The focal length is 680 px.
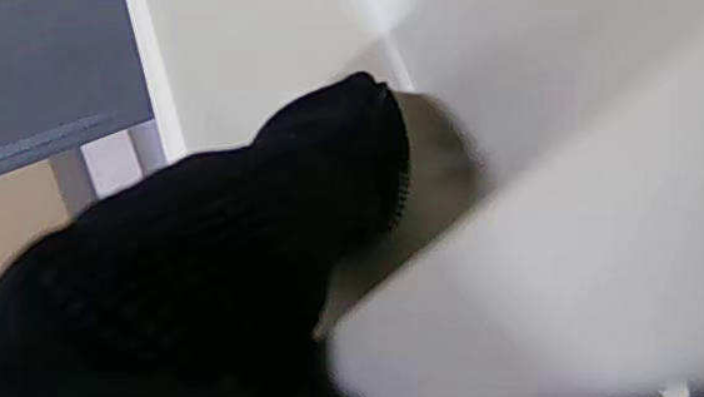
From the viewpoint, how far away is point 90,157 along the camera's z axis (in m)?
0.341

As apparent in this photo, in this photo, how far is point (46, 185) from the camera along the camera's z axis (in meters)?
0.334

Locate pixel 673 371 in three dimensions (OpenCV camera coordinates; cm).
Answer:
(2.8, 1.5, 6.4)

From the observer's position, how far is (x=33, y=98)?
325mm

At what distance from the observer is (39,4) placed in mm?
320

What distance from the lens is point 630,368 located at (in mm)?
65

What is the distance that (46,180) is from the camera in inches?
13.13

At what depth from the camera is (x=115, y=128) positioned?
0.345 meters

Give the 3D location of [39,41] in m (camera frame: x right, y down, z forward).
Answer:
(-0.155, -0.077, 0.322)

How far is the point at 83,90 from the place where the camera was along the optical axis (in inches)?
13.20

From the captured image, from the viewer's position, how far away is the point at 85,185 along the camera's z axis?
34.3 centimetres
